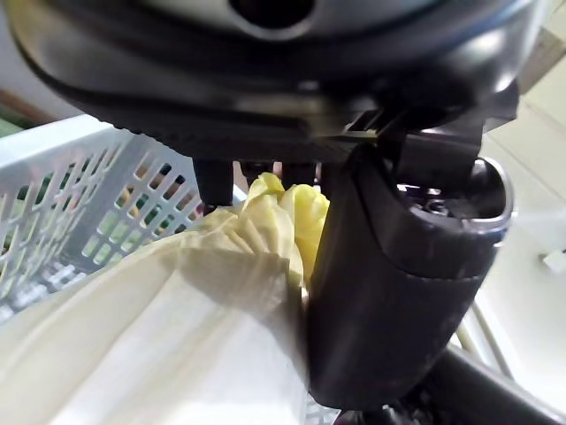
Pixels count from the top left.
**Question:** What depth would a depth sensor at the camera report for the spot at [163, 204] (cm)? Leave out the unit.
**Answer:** 27.8

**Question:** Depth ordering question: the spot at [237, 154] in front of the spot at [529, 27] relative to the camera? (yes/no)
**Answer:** No.

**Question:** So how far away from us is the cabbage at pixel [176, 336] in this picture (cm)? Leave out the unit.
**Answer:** 6.0

